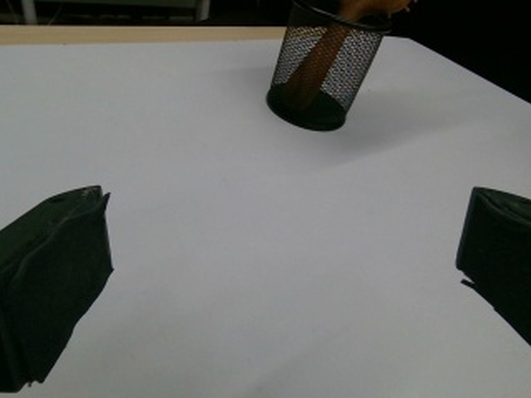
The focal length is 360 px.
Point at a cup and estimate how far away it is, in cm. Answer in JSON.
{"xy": [329, 45], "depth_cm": 28.8}
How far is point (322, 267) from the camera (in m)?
0.220
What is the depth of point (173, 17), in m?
2.124
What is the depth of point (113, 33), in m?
0.440
